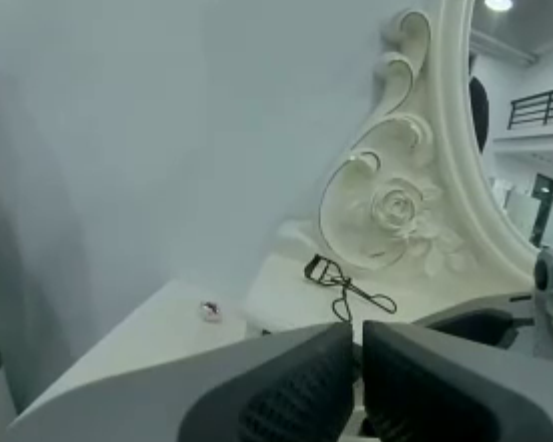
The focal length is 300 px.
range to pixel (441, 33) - 10.6in
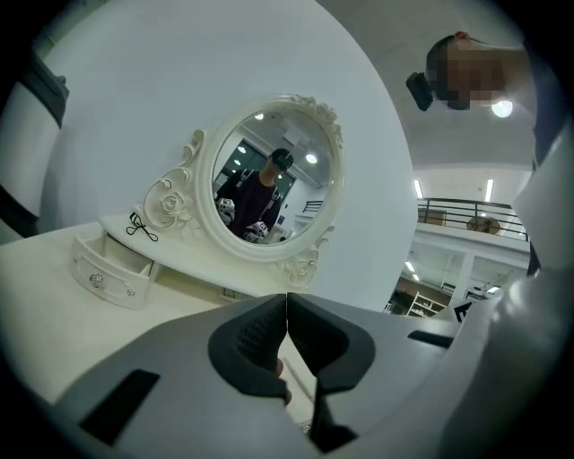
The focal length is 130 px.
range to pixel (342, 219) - 24.3in
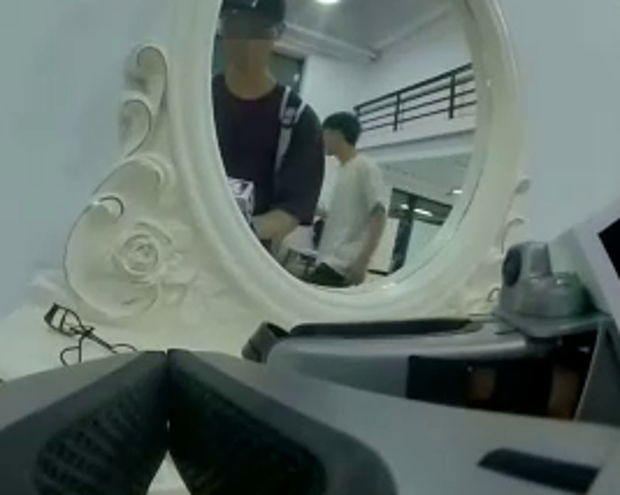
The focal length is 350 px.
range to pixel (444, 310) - 21.9in
